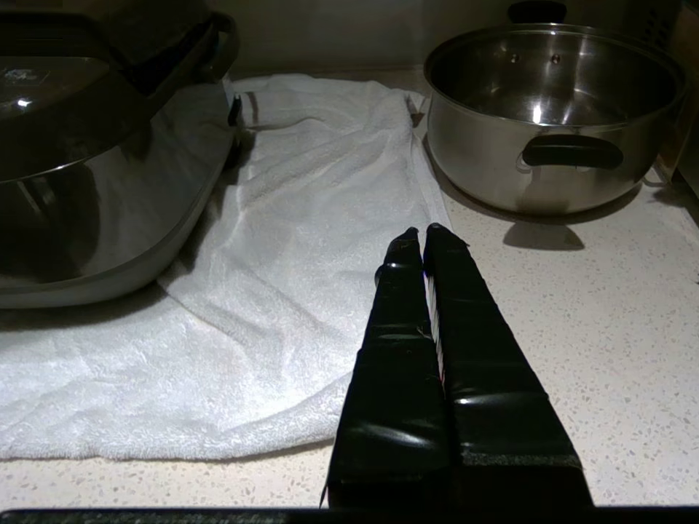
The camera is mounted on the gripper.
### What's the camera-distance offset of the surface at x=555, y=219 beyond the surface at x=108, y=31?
approx. 13.4 cm

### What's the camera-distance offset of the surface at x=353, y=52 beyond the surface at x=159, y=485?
approx. 36.6 cm

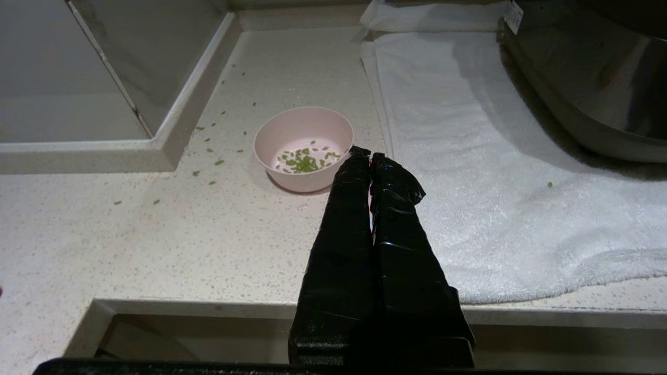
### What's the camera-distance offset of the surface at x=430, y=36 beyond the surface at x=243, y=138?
approx. 12.2 cm

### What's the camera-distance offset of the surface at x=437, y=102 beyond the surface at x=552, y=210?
approx. 14.0 cm

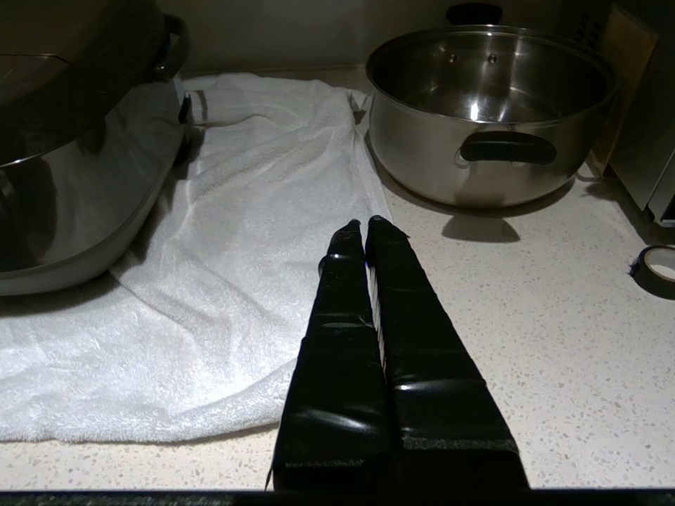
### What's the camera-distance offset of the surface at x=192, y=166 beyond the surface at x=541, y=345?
approx. 15.1 cm

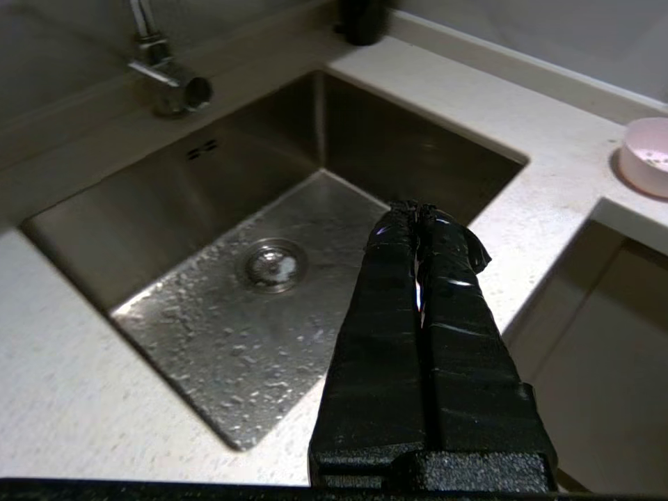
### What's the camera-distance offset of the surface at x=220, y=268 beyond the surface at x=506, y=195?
approx. 21.5 cm

